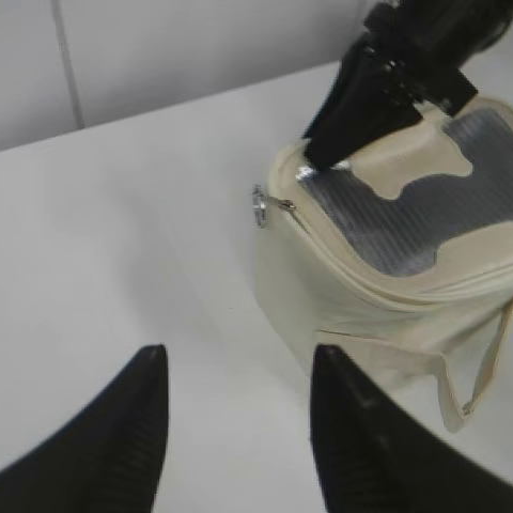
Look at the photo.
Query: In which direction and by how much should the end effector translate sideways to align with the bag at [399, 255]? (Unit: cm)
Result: Right by 9.4 cm
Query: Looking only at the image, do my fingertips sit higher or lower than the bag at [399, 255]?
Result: Lower
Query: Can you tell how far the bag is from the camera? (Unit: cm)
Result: 29.8 cm
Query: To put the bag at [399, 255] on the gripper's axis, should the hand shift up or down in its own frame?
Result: Down
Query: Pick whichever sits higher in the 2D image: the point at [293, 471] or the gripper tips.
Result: The gripper tips
